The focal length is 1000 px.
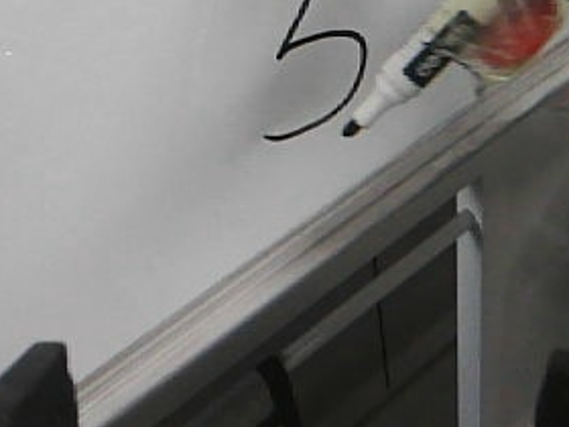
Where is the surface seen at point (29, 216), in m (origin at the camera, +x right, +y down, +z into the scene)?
(-0.085, 0.001, 0.339)

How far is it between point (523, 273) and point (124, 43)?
1.161 feet

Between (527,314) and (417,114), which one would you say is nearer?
(417,114)

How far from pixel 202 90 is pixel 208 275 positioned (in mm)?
69

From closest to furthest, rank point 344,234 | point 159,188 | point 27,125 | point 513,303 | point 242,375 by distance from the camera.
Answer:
point 27,125 → point 159,188 → point 344,234 → point 242,375 → point 513,303

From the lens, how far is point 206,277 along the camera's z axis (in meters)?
0.375

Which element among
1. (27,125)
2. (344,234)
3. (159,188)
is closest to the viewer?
(27,125)

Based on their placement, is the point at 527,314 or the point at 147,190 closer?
the point at 147,190

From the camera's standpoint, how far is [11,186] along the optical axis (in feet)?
1.100

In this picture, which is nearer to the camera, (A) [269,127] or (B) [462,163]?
(A) [269,127]

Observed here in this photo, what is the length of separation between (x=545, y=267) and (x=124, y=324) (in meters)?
0.358

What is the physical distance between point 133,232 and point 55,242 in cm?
2.8

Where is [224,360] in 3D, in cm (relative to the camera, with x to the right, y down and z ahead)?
(-2.3, 5.6, 39.0)

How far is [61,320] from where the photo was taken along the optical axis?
35.0cm

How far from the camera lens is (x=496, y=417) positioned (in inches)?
28.02

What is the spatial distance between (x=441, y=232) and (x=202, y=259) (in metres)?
0.192

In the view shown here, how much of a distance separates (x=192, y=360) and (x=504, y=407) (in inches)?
16.20

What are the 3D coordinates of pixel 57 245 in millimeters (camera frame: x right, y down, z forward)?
(-77, 10, 345)

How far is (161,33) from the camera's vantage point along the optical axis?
355 mm

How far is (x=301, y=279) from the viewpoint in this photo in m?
0.390

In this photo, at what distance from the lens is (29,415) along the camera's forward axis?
0.315ft

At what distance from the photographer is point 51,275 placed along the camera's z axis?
13.60 inches

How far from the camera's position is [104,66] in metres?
0.346
